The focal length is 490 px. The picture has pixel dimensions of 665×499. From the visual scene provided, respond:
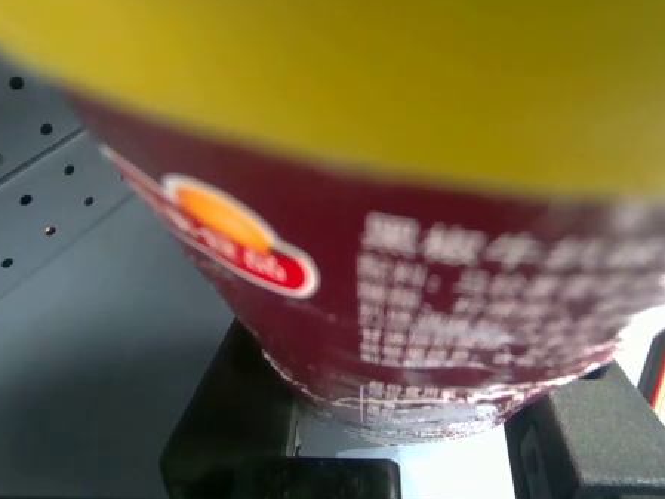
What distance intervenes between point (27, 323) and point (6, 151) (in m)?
0.084

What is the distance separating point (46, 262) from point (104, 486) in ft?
0.405

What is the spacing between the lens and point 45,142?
235 mm

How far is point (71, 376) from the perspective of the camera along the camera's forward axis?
23.2 centimetres

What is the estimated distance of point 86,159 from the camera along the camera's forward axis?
0.844 feet

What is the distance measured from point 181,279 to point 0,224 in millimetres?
85

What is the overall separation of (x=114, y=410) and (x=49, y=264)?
0.305 feet

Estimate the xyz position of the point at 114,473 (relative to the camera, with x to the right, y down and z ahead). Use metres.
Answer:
(-0.091, 0.094, 0.208)

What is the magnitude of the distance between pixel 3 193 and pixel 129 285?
2.75 inches

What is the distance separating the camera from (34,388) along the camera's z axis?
229mm

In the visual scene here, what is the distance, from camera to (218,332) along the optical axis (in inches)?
9.73

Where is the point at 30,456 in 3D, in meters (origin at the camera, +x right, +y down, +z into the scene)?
(-0.128, 0.089, 0.212)

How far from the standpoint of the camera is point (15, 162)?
228 mm

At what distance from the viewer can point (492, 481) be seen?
0.208m

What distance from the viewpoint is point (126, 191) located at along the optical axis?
28.9 centimetres

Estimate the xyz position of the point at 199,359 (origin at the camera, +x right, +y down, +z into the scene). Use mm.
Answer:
(-64, 53, 239)

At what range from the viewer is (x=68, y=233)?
26.9 centimetres

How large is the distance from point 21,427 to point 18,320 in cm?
5.5
